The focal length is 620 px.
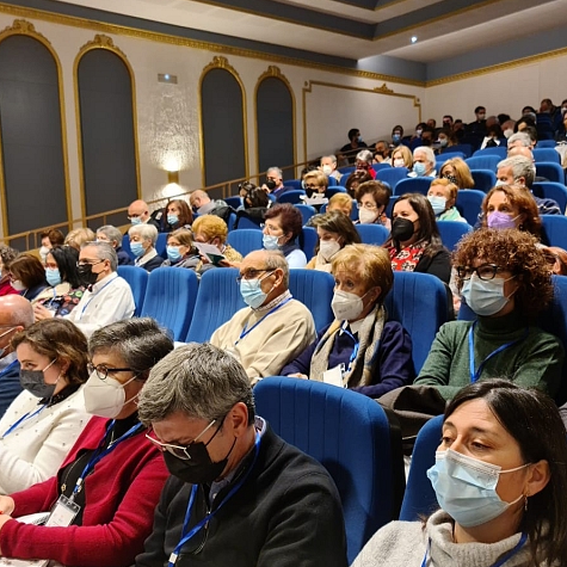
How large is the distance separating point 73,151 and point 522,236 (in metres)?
7.21

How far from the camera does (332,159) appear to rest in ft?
24.9

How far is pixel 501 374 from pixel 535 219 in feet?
3.80

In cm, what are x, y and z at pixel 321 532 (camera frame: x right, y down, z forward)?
(6, 41, 101)

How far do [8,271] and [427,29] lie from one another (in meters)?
6.85

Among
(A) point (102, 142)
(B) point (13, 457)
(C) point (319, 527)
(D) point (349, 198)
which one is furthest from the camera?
(A) point (102, 142)

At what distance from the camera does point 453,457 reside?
90 centimetres

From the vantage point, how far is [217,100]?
9.27m

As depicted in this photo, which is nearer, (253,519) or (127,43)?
(253,519)

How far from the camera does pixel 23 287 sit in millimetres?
4129

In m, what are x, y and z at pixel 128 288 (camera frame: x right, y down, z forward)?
(-0.84, 0.03, 3.40)

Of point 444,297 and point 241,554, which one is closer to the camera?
point 241,554

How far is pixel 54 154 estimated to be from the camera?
7.78 meters

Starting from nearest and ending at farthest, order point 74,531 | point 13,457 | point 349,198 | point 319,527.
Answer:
point 319,527 < point 74,531 < point 13,457 < point 349,198

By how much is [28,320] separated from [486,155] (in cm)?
430

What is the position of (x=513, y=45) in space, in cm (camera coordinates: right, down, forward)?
(396, -407, 1081)

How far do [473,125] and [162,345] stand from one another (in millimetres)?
8618

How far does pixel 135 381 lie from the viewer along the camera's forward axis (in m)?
1.50

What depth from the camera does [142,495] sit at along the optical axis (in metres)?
1.32

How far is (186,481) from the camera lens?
112 cm

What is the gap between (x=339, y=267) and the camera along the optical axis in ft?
6.69

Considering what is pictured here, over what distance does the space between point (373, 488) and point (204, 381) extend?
38 cm

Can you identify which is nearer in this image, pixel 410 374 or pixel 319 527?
pixel 319 527
